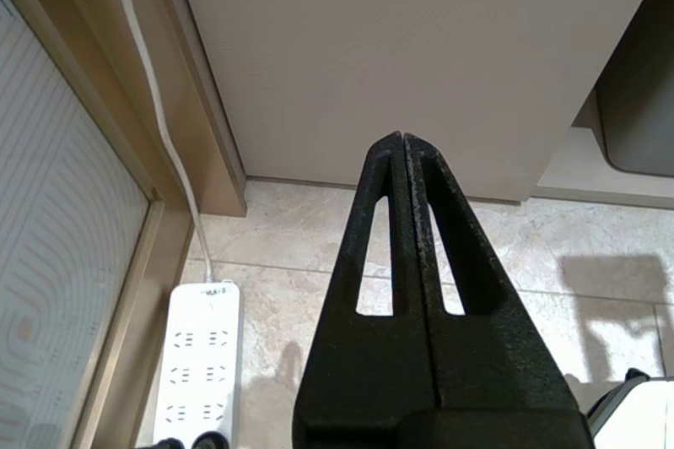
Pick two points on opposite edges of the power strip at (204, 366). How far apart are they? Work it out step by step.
True size: about 9.6 cm
Edges: (161, 363), (239, 369)
Apparent size = sqrt((239 - 161)^2 + (369 - 363)^2) = 78 px
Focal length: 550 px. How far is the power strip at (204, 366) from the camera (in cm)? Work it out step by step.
Distance from the camera = focal length * true size / apparent size = 550 * 9.6 / 78 = 67.7 cm
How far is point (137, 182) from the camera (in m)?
0.646
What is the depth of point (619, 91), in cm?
76.2
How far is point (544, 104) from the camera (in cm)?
60.3
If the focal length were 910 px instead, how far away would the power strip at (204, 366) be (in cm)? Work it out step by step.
Distance from the camera = focal length * true size / apparent size = 910 * 9.6 / 78 = 112.0 cm
